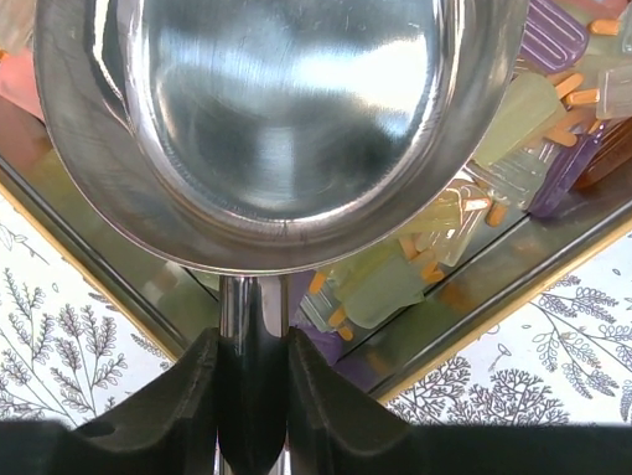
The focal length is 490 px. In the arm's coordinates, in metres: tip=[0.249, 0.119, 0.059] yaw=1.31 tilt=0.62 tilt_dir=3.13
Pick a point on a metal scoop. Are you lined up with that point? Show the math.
Metal scoop: at (254, 123)
Spot straight below the gripper: (254, 339)
Error right in the picture ~ 0.003 m
Error up in the picture ~ 0.063 m
Picture right, in the arm's axes = (cos(yaw), sin(yaw)) = (cos(1.31), sin(1.31)) = (0.258, 0.966)
Picture up, in the arm's axes = (-sin(yaw), cos(yaw)) = (-0.966, 0.258)
Move = error right * picture right + error up * picture up = 0.003 * (0.258, 0.966) + 0.063 * (-0.966, 0.258) = (-0.060, 0.019) m
Goal = tip + move = (0.249, 0.119) + (-0.060, 0.019) = (0.189, 0.138) m
Length of the move = sqrt((-0.060)**2 + 0.019**2) = 0.063 m
Lined up (within 0.02 m)? 0.063 >= 0.02, so no
